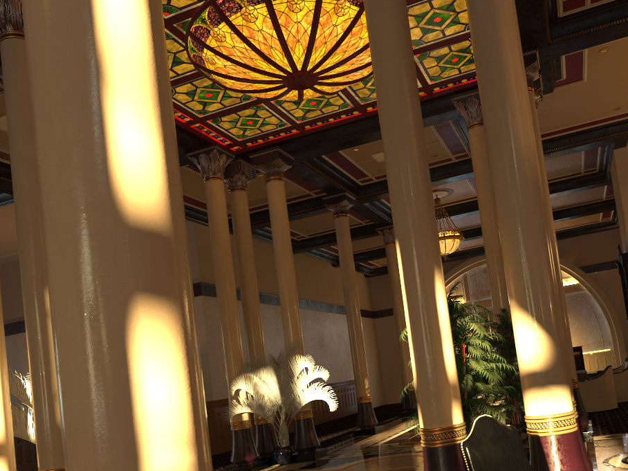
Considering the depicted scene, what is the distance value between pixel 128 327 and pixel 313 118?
33.9 feet

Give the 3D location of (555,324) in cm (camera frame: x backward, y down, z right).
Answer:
(-422, 64, 177)

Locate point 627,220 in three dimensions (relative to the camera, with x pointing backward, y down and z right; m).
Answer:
(-13.77, -0.39, 7.36)

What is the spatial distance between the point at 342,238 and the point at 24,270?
9.24m

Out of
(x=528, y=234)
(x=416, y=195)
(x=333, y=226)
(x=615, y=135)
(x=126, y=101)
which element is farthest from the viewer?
(x=333, y=226)

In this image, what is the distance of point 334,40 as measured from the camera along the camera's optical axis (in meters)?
8.30

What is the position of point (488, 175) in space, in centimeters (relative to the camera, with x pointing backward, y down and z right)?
(-1022, -102, 293)

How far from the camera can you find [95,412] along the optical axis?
1.41 m

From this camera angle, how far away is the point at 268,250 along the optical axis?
63.5ft

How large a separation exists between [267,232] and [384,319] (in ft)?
34.9

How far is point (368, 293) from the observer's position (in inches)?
1085

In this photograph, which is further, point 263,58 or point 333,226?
point 333,226

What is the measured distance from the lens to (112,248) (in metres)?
1.50

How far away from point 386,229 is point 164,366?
684 inches

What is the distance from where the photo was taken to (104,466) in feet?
4.53

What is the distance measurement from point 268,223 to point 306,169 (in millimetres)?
4001

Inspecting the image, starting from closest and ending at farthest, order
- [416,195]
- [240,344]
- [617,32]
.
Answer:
1. [416,195]
2. [617,32]
3. [240,344]

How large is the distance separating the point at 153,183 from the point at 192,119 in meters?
9.81

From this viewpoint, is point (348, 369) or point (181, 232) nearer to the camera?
point (181, 232)

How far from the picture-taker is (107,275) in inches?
58.5

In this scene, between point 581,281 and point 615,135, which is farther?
point 581,281

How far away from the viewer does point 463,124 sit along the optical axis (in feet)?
38.7

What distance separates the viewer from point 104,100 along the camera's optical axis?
1.60m
